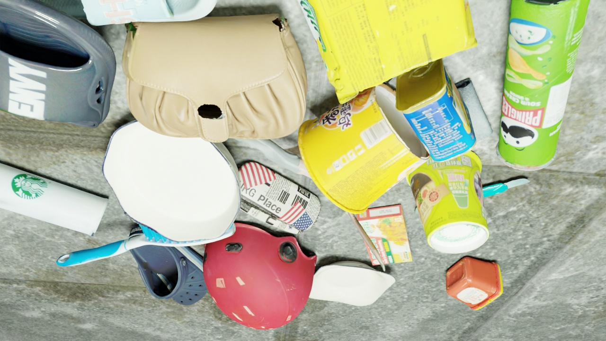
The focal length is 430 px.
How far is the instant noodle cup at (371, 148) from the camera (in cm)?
53.0
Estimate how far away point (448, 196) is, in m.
0.566
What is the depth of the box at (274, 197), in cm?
69.8
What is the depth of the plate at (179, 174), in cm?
62.1
